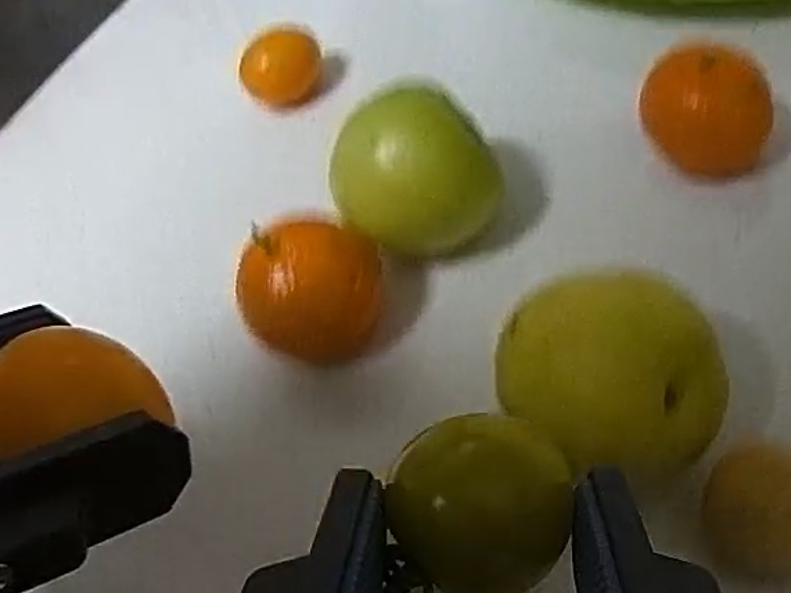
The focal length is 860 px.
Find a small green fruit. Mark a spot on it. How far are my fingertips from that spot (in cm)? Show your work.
Where the fingertips would meet: at (483, 498), depth ≈ 12.9 cm
Small green fruit: at (480, 505), depth ≈ 11.4 cm
Ahead = object depth - fingertip depth = 11.4 - 12.9 = -1.5 cm
Right of the fingertips ≈ -0.1 cm
Down from the fingertips ≈ -0.3 cm
Straight-line distance = √(ahead² + right² + down²) = √((-1.5)² + (-0.1)² + (-0.3)²) = 1.5 cm
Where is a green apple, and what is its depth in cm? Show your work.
Location: (413, 169)
Edge pixels: (353, 110), (474, 241)
Span in pixels = √((474 - 353)² + (241 - 110)²) = 178 px
Physical span ≈ 5.1 cm
Depth = focal length × physical span / span in pixels = 860 × 5.1 / 178 = 24.6 cm
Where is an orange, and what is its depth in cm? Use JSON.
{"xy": [64, 384], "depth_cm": 12.6}
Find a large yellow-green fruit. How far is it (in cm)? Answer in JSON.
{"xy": [611, 370], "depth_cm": 16.6}
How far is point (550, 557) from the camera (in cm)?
11.8
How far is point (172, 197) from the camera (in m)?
0.312
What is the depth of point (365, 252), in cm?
22.9
